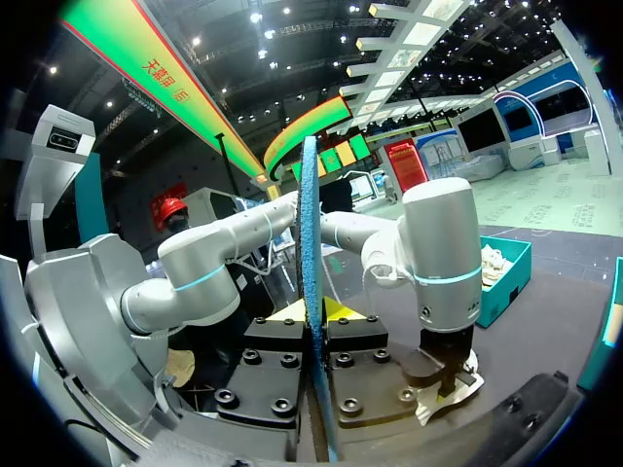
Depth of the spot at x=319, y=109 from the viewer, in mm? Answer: around 6826 mm
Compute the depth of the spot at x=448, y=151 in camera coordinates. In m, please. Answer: around 6.542 m
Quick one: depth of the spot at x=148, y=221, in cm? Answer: around 580.2 cm
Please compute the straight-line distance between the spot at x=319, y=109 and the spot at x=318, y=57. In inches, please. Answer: around 83.2 in
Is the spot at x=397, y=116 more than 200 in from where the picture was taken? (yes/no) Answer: yes
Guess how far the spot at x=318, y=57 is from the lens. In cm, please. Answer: around 495.8 cm
